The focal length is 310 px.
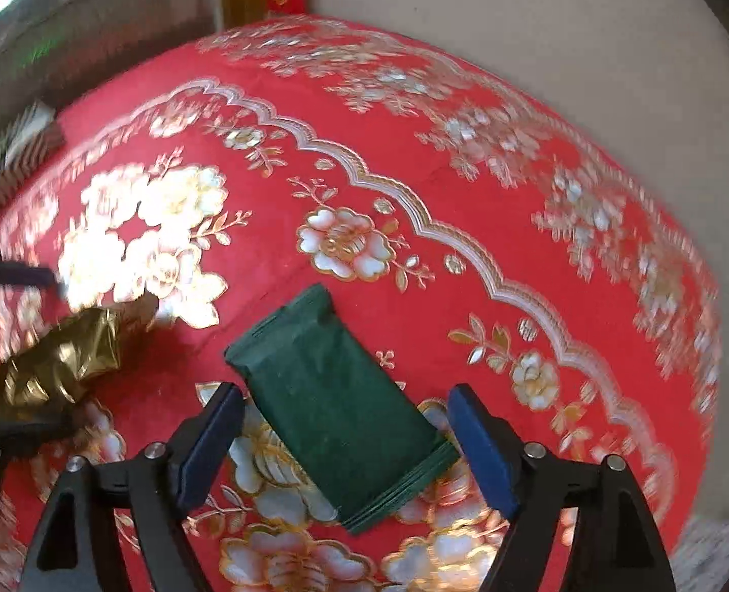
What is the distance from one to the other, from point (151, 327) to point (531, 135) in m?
0.334

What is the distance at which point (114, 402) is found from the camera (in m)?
0.100

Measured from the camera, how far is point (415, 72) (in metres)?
0.273

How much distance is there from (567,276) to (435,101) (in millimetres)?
191

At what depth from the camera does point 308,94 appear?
22.2cm

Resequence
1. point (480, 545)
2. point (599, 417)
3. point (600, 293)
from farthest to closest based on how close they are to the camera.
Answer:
point (600, 293), point (599, 417), point (480, 545)

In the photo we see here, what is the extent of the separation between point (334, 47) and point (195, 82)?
0.563ft

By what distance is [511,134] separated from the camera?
0.234 meters

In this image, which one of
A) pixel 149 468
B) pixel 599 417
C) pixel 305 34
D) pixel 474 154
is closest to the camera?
pixel 149 468

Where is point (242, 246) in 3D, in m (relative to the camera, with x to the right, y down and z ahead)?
(-0.060, -0.025, 0.145)

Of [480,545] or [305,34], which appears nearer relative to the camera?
[480,545]

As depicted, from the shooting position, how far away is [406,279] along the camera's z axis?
14.7cm

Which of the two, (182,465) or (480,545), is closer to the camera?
(182,465)

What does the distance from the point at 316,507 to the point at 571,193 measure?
0.901ft

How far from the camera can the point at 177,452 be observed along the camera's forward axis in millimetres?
65

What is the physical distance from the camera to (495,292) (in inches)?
5.93

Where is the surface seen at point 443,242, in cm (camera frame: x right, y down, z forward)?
(4.2, -2.9, 16.1)

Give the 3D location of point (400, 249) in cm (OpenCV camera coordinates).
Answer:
(1.8, -2.3, 15.5)

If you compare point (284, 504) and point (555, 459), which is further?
point (284, 504)

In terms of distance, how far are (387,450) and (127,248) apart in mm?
167

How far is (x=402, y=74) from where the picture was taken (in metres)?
0.265

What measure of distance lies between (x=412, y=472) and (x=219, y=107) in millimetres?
283

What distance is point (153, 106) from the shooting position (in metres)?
0.208
